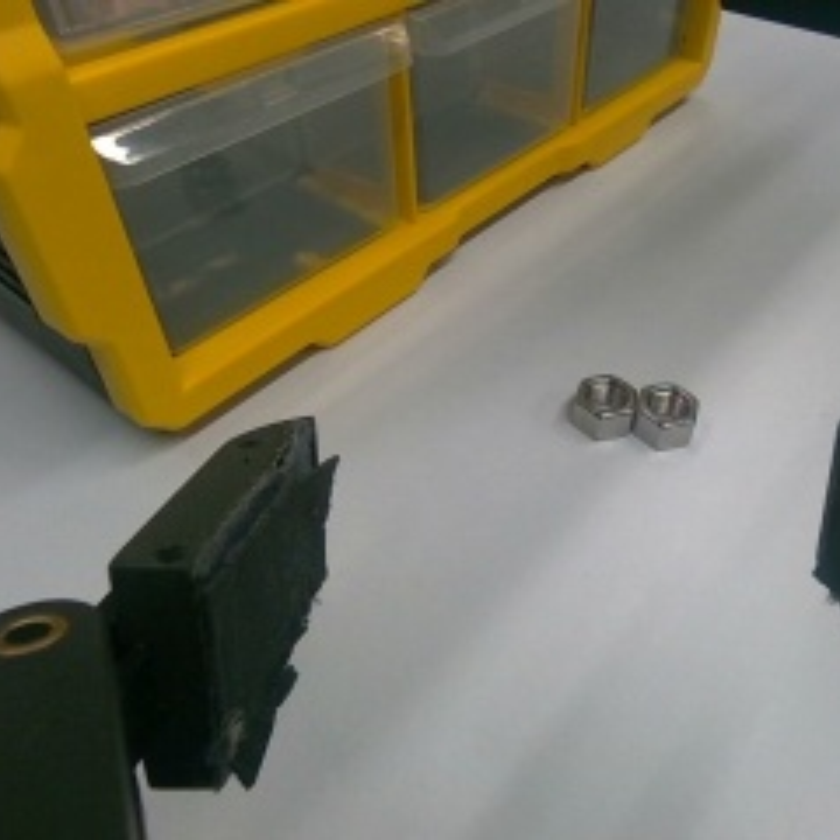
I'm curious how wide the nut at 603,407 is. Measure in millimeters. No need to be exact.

It's about 22 millimetres across.

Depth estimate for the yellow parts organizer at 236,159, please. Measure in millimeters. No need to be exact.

237 millimetres from the camera.

